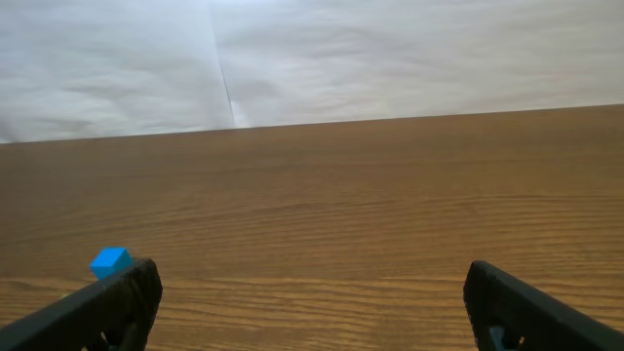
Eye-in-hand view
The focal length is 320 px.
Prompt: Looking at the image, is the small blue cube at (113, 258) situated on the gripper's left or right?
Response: left

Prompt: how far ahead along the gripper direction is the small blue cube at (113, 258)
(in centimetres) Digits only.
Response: 17.7

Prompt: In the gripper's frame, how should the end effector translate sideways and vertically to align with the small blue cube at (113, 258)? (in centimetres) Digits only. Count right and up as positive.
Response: (-21.1, -15.8)

